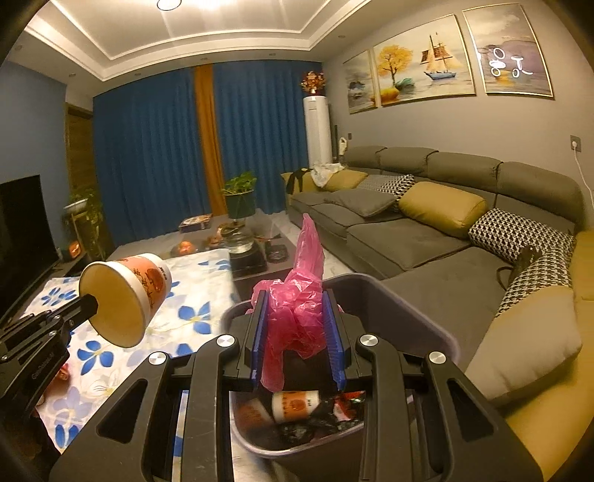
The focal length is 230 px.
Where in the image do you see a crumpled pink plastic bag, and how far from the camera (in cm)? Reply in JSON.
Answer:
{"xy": [297, 315], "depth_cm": 12.6}

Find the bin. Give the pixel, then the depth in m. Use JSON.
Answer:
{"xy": [390, 293], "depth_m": 0.285}

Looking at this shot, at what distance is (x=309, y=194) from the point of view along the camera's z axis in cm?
247.5

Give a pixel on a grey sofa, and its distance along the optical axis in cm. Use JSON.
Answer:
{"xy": [427, 237], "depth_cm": 119.3}

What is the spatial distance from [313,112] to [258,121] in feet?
2.63

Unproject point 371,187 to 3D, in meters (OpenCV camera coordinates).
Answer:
(0.672, -0.491, 1.927)

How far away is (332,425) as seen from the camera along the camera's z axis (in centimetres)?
27.3

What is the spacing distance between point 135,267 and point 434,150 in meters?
2.07

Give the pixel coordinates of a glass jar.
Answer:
(240, 241)

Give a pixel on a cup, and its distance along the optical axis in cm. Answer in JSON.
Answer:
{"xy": [295, 404], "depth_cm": 32.4}

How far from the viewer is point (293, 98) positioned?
2.96 m

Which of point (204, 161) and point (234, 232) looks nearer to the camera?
point (234, 232)

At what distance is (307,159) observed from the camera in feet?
11.08

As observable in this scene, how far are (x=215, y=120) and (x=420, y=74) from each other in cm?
261.0

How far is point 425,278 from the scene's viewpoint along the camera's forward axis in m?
0.80

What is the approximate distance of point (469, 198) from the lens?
1100 mm

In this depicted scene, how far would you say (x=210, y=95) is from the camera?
2.57 m

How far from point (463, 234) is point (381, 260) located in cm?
54.4

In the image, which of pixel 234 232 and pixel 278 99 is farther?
pixel 278 99

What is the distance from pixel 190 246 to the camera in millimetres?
1182

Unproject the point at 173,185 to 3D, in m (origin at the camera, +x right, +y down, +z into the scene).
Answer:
(-1.714, -0.796, 2.833)

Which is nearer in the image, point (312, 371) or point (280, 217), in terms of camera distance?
point (312, 371)
